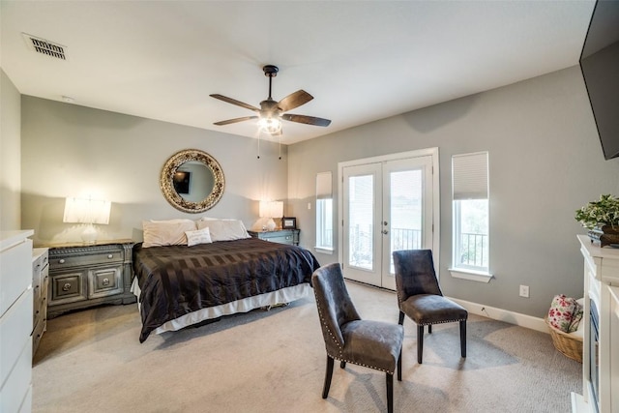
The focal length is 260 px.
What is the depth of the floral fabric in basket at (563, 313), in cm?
230.5
